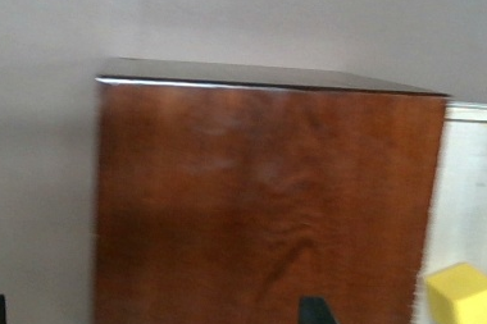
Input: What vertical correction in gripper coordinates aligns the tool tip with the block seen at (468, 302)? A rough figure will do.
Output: 13 cm down
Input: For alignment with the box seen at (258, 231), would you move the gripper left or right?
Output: right
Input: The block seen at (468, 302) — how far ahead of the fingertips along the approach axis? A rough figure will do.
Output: 28 cm
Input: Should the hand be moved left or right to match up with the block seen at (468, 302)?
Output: right
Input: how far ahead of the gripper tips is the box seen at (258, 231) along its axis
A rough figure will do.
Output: 20 cm
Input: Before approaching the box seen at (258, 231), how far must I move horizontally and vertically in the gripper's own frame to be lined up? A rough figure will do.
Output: 6 cm right / 4 cm down
